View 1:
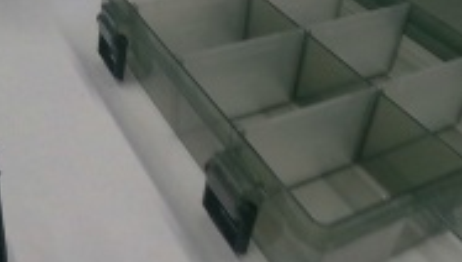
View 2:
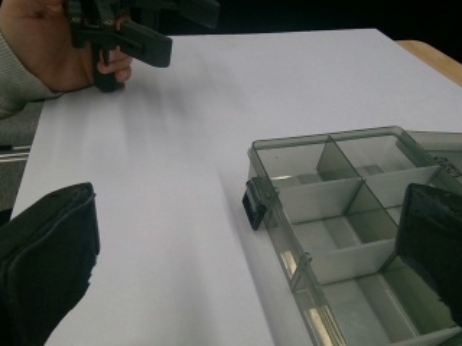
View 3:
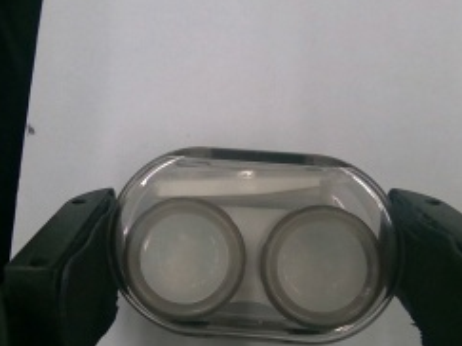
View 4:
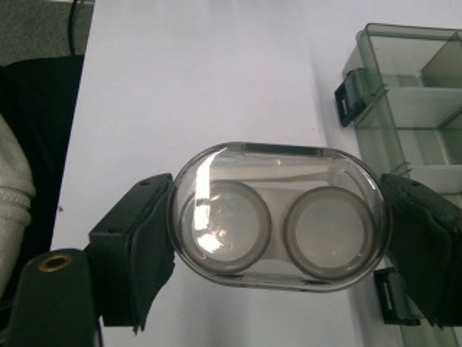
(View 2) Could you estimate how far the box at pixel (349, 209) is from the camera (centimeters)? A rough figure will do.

23 cm

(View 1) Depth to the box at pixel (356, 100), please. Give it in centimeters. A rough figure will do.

21 cm

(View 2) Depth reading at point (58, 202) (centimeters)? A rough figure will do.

7 cm

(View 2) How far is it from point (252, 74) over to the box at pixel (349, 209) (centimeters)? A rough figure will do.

22 cm

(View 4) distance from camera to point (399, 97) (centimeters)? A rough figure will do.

18 cm

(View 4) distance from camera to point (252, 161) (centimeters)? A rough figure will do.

9 cm

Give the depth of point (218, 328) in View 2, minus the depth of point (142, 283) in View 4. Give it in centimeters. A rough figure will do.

11 cm

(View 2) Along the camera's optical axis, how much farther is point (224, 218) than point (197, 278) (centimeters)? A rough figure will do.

4 cm

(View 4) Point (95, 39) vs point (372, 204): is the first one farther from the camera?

yes

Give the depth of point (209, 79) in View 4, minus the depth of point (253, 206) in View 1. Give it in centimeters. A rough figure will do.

4 cm

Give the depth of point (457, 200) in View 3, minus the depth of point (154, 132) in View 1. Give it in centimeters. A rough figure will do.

-12 cm

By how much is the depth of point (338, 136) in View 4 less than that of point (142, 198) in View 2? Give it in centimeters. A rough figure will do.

4 cm

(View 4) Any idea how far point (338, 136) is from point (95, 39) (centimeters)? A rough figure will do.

18 cm

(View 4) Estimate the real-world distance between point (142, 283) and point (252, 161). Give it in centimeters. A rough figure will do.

4 cm

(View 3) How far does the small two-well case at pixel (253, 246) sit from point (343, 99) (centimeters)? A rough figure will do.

7 cm

